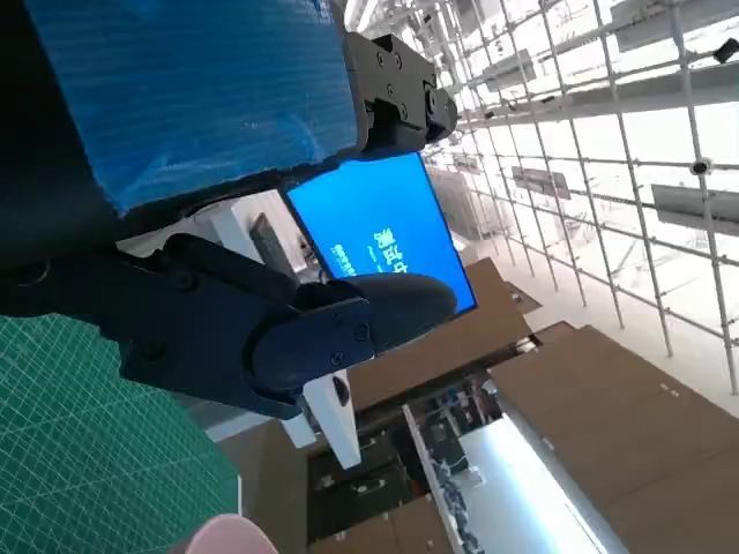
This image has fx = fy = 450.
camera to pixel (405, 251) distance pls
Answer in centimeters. It's roughly 121.3 centimeters from the lens.
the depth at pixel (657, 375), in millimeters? About 2789 millimeters.
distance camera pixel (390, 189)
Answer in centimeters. It's about 111.9 centimeters away.
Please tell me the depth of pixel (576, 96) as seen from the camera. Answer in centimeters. Looks like 342.3 centimeters.
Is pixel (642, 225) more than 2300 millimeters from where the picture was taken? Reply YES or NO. YES
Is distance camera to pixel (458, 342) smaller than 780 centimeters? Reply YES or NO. YES
